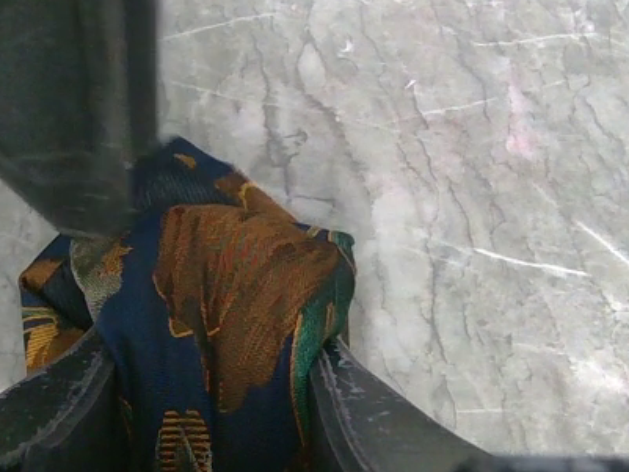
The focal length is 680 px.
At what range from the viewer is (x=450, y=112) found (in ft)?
0.658

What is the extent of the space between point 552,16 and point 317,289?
0.454ft

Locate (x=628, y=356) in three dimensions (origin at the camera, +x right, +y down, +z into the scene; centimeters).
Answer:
(8.2, 3.2, 18.6)

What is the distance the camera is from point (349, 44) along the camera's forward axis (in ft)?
0.666

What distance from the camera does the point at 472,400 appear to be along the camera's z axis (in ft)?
0.579

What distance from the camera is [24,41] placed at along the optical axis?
0.349ft

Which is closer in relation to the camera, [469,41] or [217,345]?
[217,345]

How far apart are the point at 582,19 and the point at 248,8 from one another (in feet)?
0.339

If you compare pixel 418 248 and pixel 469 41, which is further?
pixel 469 41

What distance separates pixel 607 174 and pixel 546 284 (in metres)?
0.039

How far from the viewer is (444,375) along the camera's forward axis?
0.582 ft

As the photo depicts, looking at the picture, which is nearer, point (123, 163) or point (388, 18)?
point (123, 163)

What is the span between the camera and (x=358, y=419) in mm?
92

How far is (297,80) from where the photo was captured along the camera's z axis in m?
0.197

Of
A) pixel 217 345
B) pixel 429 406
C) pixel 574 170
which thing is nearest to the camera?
pixel 217 345

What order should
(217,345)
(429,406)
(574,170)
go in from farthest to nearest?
1. (574,170)
2. (429,406)
3. (217,345)

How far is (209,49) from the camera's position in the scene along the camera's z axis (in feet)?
0.644

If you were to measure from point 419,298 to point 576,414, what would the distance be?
0.049 meters

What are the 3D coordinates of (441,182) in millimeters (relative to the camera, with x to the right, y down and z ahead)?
(35, -15, 194)

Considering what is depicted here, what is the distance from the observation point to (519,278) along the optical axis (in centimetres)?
18.8

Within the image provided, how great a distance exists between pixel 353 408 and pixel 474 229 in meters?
0.104

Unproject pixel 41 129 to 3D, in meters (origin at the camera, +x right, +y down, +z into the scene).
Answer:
(-0.047, -0.018, 0.113)

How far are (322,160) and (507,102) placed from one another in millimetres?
59
